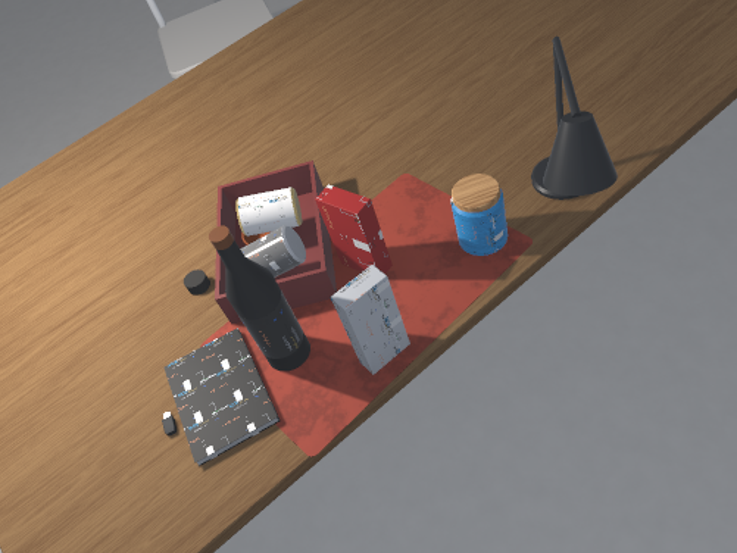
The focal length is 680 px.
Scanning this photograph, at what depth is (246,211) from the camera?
49.69 inches

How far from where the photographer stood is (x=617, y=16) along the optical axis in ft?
5.114

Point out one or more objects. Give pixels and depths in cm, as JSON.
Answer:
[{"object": "box", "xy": [371, 318], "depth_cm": 101.7}, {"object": "bottle", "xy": [261, 305], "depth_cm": 101.4}, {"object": "can", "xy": [277, 250], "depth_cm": 118.3}]

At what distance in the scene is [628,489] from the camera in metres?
1.645

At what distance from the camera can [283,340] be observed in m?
1.085

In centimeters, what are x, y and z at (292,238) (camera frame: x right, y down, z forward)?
(-13.5, -6.6, 120.6)

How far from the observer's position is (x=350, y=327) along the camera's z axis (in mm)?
1005

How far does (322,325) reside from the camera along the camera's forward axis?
1.189 meters

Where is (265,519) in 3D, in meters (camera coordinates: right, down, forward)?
(-0.275, 0.649, 1.821)

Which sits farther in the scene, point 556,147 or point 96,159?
point 96,159

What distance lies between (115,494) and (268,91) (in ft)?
3.368

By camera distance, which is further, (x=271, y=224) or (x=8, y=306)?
(x=8, y=306)

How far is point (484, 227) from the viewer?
3.744ft

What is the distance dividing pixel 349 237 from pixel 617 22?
868mm

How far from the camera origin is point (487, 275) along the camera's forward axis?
1.172 meters

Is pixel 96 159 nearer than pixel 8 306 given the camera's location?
No

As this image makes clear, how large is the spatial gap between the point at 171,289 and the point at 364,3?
3.293 feet

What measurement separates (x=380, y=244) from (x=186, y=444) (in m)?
0.459
